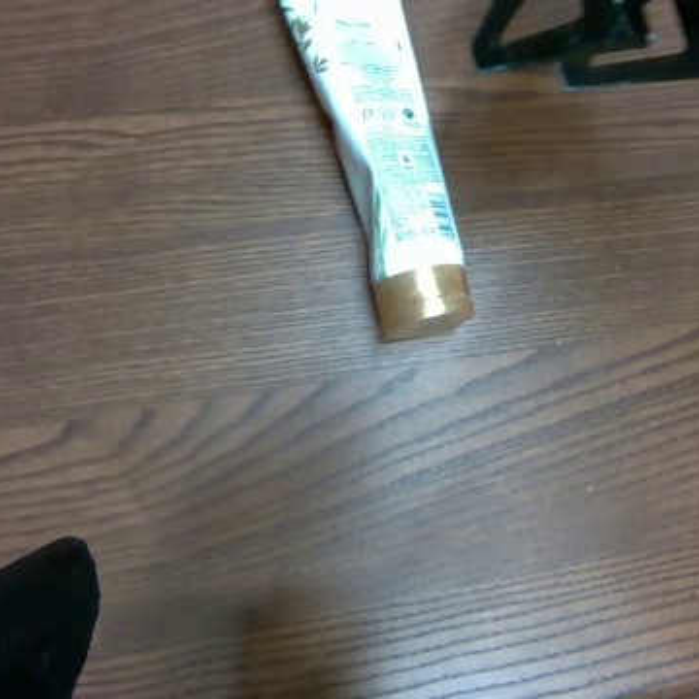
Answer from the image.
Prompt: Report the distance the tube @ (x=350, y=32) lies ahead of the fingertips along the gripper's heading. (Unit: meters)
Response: 0.300

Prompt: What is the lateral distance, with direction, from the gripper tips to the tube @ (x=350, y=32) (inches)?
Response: left: 1.4

